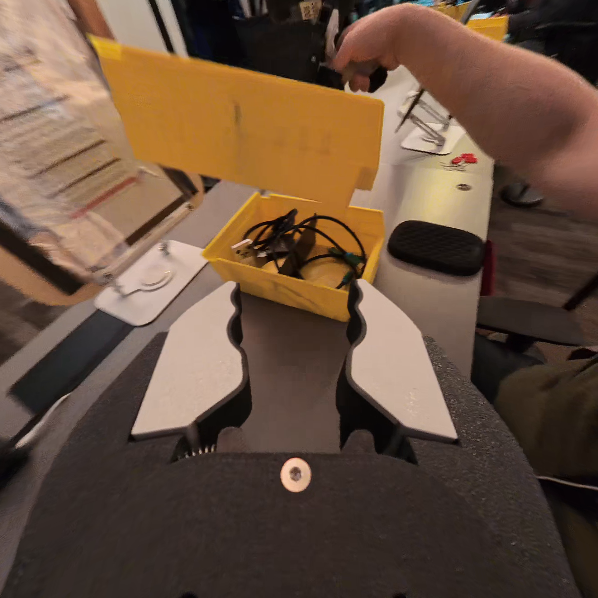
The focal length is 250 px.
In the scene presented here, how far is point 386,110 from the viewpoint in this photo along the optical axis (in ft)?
3.647

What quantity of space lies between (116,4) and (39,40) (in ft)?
17.541

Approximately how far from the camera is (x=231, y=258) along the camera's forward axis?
1.725ft

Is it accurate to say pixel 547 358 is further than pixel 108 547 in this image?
Yes

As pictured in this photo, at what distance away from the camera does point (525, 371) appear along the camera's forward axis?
1.431 ft

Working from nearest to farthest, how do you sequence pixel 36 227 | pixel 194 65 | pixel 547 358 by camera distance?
pixel 194 65 → pixel 36 227 → pixel 547 358

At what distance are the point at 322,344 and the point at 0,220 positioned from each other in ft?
1.510

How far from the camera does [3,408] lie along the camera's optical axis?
0.418 metres

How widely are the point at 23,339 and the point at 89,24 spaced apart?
96.15 inches

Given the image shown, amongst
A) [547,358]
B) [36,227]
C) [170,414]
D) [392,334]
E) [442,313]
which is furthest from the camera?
[547,358]

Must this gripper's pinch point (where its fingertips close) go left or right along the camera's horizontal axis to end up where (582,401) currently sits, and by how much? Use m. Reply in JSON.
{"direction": "right", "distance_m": 0.339}

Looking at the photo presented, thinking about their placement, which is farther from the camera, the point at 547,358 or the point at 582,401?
the point at 547,358

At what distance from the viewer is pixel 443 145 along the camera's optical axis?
865 millimetres

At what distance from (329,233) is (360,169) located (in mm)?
286

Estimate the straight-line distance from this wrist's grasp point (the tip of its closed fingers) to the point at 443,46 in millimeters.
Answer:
385

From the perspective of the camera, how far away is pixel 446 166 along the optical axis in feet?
2.613

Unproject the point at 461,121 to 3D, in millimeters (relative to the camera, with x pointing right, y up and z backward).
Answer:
(226, 247, -349)

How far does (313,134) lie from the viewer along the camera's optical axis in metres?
0.244

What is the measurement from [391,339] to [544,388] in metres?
0.443

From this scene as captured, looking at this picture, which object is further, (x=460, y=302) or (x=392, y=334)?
(x=460, y=302)

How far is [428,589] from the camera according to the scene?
0.122 feet

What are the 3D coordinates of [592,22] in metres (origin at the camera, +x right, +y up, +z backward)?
(1.421, 1.339, -1.214)

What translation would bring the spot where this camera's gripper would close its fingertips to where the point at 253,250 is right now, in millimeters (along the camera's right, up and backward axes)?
(-83, 82, -325)

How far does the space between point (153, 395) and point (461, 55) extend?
1.515 ft

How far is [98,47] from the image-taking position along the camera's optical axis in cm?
24.1

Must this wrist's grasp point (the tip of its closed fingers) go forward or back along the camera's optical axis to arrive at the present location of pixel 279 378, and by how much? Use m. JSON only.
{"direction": "forward", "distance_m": 0.262}

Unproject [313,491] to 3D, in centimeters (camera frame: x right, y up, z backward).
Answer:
(0.3, -3.6, -4.7)
